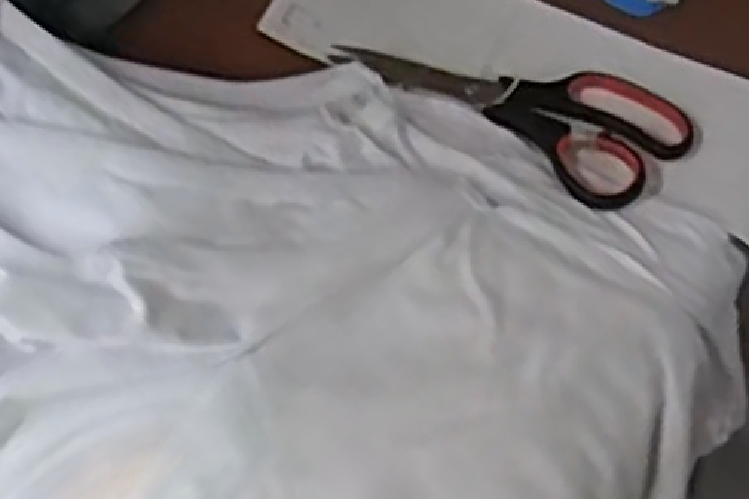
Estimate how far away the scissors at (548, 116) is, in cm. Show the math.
Edges: (345, 46), (623, 208)
Real size parallel to the image plane ≈ 16.3 cm
Apparent size = sqrt((623 - 345)^2 + (208 - 46)^2) = 322 px
Focal length ≈ 1150 px
Distance = focal length * real size / apparent size = 1150 * 16.3 / 322 = 58.2 cm
